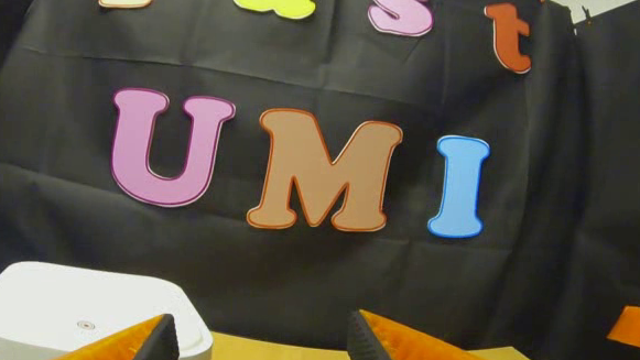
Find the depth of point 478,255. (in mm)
806
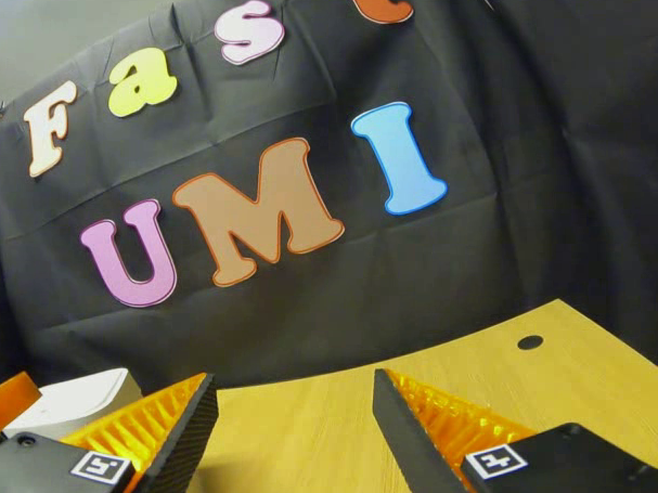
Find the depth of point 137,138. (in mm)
836
